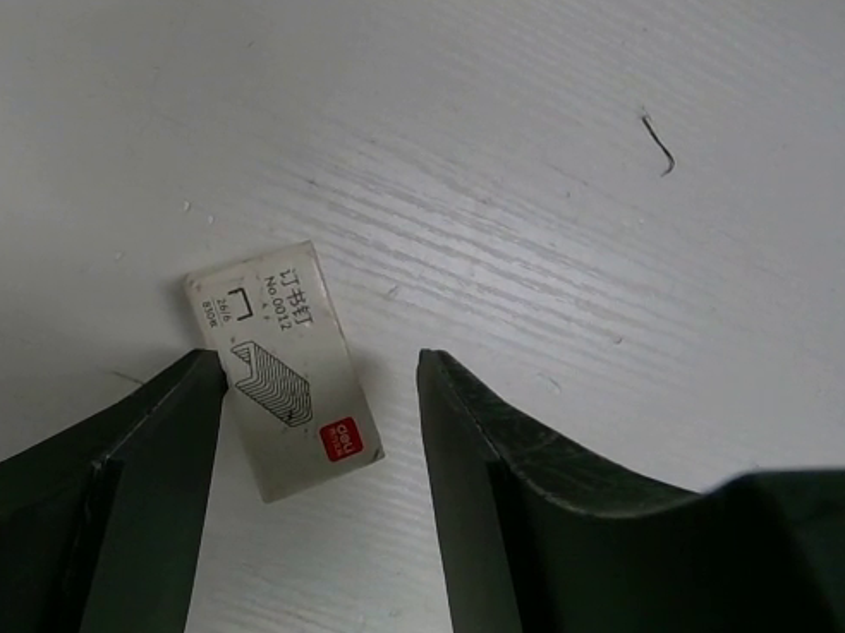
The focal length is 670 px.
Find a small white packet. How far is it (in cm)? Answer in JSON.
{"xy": [263, 309], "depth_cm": 16.5}
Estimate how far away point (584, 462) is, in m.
0.083
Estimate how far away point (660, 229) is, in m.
0.185
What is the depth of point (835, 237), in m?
0.195
